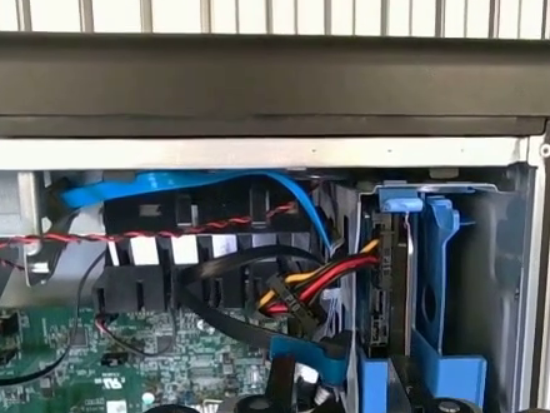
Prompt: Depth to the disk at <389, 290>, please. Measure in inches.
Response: The camera is 8.1 in from the disk at <389, 290>.

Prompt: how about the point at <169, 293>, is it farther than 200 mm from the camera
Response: Yes.

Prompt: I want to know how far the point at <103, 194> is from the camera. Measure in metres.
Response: Around 0.198 m.

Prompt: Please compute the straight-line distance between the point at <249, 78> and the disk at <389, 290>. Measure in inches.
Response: Looks like 4.1 in.

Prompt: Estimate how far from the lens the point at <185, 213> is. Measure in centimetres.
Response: It's 24.3 cm away.

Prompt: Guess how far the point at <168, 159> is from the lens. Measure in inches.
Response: It's 7.2 in away.

